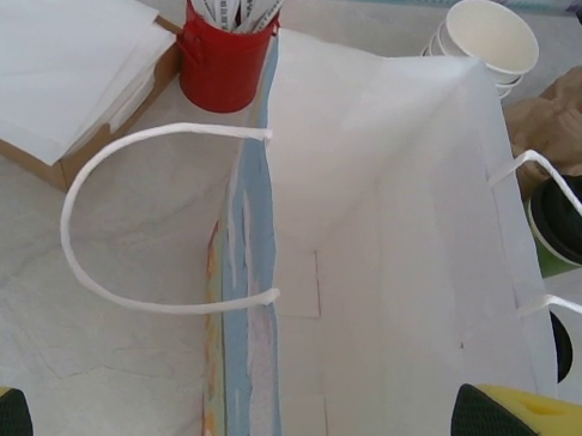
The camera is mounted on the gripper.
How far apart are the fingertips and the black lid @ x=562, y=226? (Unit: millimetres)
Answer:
424 millimetres
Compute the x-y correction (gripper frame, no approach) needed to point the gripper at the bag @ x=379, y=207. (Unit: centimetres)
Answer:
right: 10.1 centimetres; down: 5.9 centimetres
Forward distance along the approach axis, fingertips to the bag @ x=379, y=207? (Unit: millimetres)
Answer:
243 millimetres
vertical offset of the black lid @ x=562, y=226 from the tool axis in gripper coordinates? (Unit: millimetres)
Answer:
down: 100 millimetres
